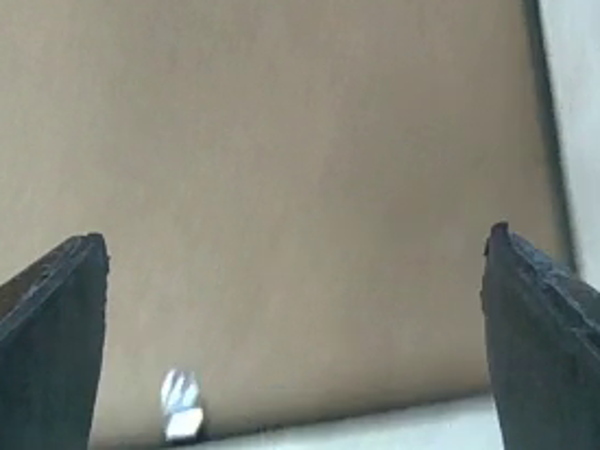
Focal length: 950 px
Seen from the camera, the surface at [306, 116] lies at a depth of 0.239 m.
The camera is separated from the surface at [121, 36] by 0.240 m.
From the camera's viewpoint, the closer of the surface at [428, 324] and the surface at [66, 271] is the surface at [66, 271].
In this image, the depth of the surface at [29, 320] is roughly 0.107 m.
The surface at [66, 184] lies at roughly 0.251 m from the camera.
